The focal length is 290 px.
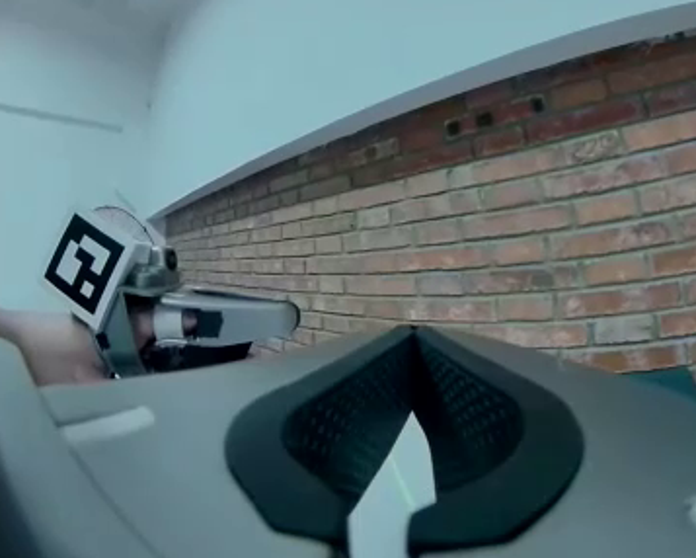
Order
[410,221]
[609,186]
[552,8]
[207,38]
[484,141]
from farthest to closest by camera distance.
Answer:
[207,38] → [410,221] → [484,141] → [609,186] → [552,8]

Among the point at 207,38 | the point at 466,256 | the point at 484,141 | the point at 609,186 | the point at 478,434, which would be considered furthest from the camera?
the point at 207,38

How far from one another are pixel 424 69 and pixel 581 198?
395 millimetres

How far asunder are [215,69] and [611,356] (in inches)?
66.45

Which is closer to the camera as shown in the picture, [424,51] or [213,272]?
[424,51]

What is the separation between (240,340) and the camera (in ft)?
0.754

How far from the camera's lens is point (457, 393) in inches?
3.55

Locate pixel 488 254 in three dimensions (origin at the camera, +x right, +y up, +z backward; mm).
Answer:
(287, 40, -568)

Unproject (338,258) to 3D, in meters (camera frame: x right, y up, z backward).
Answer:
(-0.029, 0.058, -0.878)

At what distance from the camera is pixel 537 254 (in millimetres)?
498

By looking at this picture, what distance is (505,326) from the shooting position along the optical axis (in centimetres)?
57.2

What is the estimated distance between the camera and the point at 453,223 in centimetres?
60.9

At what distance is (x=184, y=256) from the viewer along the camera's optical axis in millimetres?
1887

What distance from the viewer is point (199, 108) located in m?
1.224

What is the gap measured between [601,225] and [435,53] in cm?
45.6

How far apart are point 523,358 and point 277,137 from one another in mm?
859

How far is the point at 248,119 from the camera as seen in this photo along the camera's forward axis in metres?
0.899

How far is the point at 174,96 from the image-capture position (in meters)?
1.538

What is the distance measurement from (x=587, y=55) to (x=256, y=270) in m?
1.265

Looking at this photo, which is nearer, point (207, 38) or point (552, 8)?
point (552, 8)

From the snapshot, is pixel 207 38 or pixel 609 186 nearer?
pixel 609 186

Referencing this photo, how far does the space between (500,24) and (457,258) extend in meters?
0.482

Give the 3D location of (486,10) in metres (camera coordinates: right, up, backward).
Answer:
(0.226, 0.459, -0.331)
